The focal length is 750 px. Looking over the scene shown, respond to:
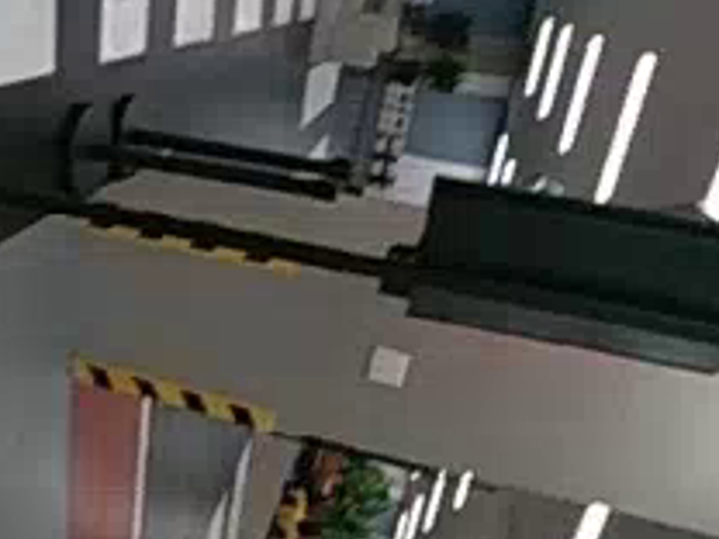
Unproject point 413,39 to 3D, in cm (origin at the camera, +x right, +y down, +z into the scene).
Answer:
(78.4, -360.5, 1210.5)

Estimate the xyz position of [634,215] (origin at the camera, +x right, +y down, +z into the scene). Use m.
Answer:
(0.571, -0.112, 1.691)

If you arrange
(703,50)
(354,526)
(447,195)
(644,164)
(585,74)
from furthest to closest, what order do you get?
(354,526) → (585,74) → (644,164) → (703,50) → (447,195)

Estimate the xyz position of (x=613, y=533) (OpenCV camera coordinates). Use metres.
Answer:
(1.389, 1.477, 4.350)

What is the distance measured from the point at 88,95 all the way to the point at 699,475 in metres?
2.361

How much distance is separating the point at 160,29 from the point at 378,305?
4.871 ft

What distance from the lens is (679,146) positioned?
511.4 cm

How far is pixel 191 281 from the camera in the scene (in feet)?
8.395

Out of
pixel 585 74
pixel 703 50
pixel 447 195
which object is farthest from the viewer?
pixel 585 74

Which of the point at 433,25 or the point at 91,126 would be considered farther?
the point at 433,25

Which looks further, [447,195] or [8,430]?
[8,430]

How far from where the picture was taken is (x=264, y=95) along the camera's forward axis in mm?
5043

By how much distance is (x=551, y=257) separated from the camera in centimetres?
167.5

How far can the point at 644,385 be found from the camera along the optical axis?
2.483m

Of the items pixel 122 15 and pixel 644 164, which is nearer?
pixel 122 15

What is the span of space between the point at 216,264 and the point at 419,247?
40.64 inches

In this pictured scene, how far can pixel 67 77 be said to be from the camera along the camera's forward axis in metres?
2.278

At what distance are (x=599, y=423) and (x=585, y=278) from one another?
1.040 meters

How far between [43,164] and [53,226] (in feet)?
0.782

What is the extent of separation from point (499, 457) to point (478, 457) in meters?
0.068

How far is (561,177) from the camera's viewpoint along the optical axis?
7.935 m

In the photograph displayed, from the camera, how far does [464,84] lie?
12254 millimetres

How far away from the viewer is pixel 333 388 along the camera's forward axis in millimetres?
2618
